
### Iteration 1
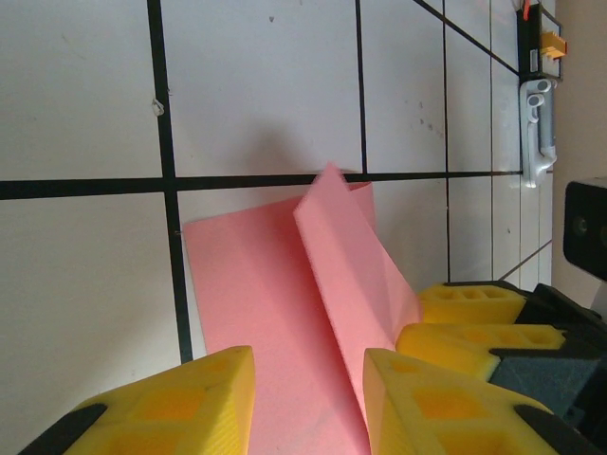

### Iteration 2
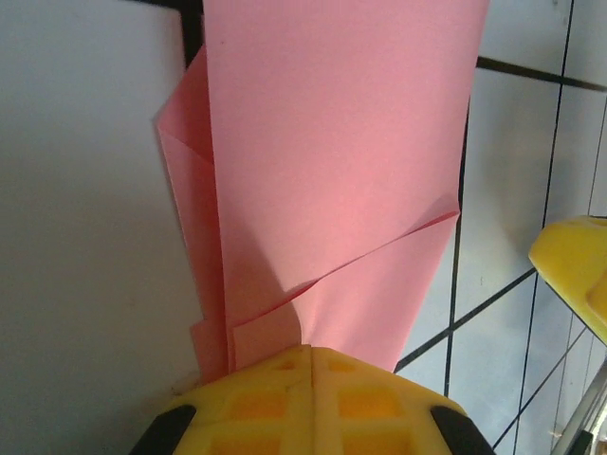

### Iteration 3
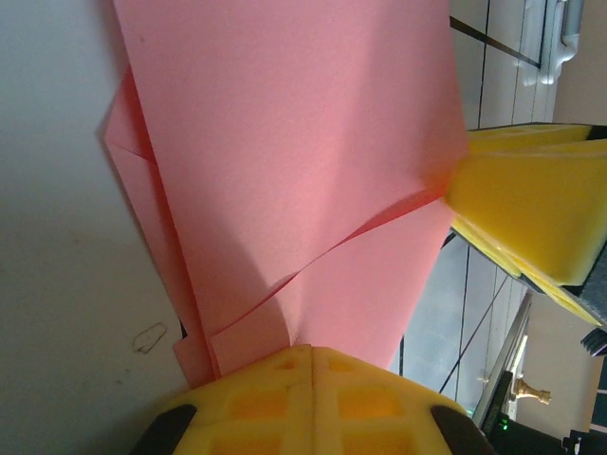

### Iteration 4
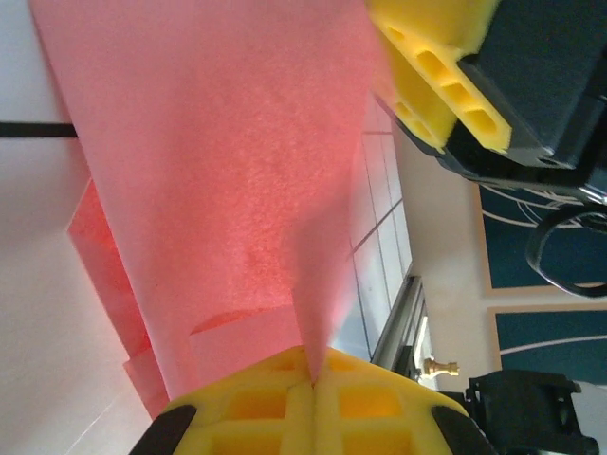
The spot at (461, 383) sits 67.7 centimeters from the camera.
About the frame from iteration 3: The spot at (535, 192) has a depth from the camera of 9.3 centimeters.
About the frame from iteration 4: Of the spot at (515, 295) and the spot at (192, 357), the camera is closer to the spot at (192, 357).
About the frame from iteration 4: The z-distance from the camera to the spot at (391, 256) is 45.8 centimeters.
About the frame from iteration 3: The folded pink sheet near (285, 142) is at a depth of 8.1 centimeters.
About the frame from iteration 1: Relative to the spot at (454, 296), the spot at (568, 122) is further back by 36.8 centimeters.
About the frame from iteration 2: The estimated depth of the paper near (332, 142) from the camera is 8.9 centimeters.
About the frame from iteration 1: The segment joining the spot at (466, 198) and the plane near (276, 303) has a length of 19.9 centimeters.
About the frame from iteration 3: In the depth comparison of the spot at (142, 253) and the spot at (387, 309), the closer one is the spot at (142, 253).
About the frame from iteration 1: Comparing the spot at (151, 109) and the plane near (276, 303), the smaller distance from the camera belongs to the spot at (151, 109).
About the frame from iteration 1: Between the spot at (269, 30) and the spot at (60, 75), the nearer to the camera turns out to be the spot at (60, 75).
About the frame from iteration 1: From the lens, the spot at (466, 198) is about 27.9 centimeters away.
